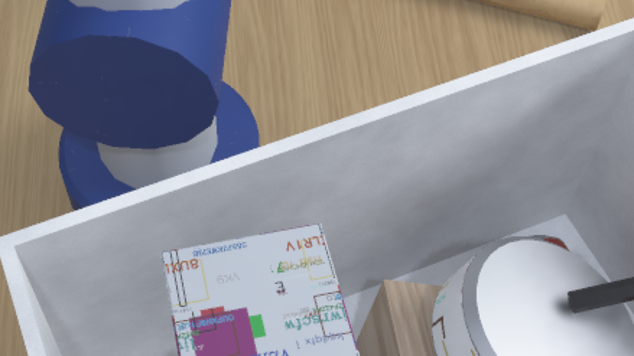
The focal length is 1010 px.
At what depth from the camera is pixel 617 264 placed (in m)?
0.561

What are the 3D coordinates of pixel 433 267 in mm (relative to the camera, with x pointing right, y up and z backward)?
(64, -49, -574)

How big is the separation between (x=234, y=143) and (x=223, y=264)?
0.195 metres

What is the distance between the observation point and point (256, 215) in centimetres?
44.5

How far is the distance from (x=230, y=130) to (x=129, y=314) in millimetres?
146

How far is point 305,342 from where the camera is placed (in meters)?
0.371

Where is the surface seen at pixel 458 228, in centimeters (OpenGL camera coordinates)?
(7.4, -2.6, -54.9)

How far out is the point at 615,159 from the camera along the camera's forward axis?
1.720 ft

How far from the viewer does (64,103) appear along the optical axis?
464 millimetres

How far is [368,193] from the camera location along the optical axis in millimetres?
473

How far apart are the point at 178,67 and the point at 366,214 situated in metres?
0.118

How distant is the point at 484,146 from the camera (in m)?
0.483

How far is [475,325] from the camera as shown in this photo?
1.379ft
